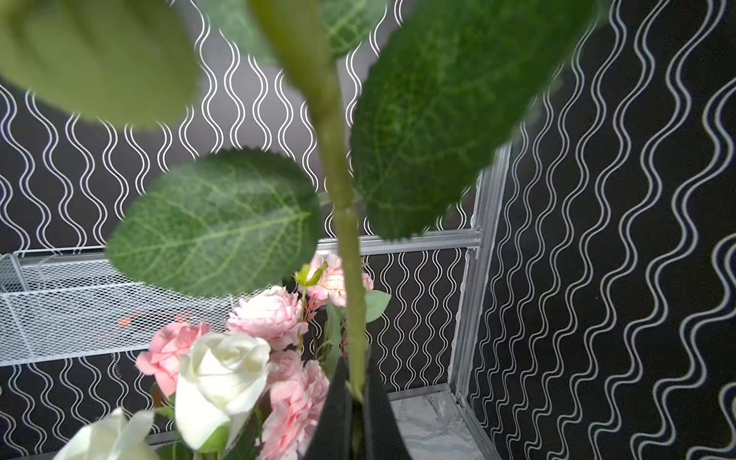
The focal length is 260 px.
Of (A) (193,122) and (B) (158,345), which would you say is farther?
(A) (193,122)

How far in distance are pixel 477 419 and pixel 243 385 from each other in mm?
734

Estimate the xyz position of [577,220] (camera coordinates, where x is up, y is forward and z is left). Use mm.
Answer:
(4, 377, -329)

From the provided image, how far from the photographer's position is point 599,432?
1.182ft

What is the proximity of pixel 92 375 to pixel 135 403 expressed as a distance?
10.2cm

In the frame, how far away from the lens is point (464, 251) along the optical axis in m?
0.606

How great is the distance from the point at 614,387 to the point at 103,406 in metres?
0.917

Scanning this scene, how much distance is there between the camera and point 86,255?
432 millimetres

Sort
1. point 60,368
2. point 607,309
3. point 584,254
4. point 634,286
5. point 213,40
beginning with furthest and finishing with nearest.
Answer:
1. point 60,368
2. point 213,40
3. point 584,254
4. point 607,309
5. point 634,286

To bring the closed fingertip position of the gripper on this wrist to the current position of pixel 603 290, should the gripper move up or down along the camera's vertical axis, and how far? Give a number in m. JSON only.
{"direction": "down", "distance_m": 0.035}

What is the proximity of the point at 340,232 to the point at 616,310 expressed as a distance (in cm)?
44.4

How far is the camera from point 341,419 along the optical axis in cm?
6.4

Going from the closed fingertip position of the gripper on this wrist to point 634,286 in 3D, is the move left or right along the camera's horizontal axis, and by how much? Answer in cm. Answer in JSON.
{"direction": "right", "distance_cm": 34.2}

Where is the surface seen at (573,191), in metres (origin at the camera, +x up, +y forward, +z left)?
(0.045, 0.383, -0.328)

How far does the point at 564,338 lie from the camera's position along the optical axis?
406mm

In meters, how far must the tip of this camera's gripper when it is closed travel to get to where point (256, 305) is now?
0.152

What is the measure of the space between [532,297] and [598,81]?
32.8 cm

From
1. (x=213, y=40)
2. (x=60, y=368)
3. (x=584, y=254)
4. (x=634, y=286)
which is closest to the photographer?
(x=634, y=286)

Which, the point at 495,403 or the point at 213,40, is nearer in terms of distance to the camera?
the point at 213,40

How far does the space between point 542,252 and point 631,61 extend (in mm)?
265

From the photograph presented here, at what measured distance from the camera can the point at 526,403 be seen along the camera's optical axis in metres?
0.490

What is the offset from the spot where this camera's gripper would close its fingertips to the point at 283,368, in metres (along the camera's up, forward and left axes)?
(-0.050, 0.095, 0.051)

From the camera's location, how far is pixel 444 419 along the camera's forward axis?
0.599m

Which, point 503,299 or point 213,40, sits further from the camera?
point 503,299

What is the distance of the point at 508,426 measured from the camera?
543mm

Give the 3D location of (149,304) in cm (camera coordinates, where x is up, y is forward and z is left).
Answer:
(-11.4, 38.4, 30.6)

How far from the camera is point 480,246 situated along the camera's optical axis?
0.572 metres
